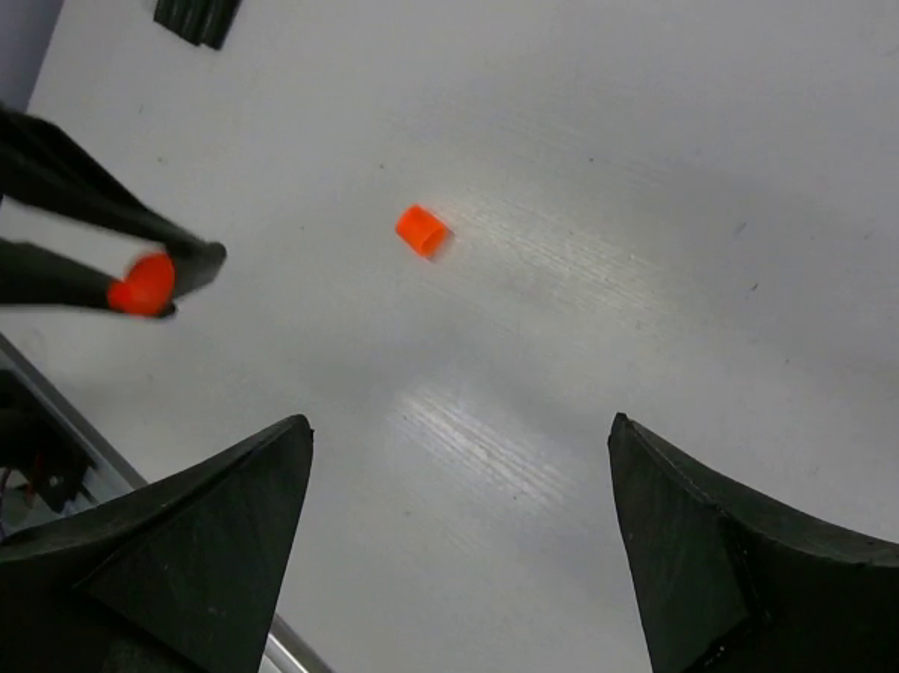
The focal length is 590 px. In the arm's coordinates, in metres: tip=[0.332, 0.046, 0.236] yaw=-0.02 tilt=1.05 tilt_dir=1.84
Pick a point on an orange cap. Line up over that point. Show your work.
Orange cap: pixel (422, 229)
Spot straight below the gripper: (644, 426)
Offset right in the picture ≈ -0.148 m
Offset up in the picture ≈ 0.138 m
Picture right, in the arm's axes = (cos(yaw), sin(yaw)) = (cos(-0.02), sin(-0.02)) = (1.000, -0.020)
Picture up, in the arm's axes = (-sin(yaw), cos(yaw)) = (0.020, 1.000)
Move = offset right * picture right + offset up * picture up = -0.148 * (1.000, -0.020) + 0.138 * (0.020, 1.000) = (-0.145, 0.141) m
Target = tip + move = (0.332, 0.046) + (-0.145, 0.141) = (0.187, 0.187) m
Length of the move = sqrt((-0.145)^2 + 0.141^2) = 0.202 m
Lined up already (within 0.02 m)? 0.202 >= 0.02, so no
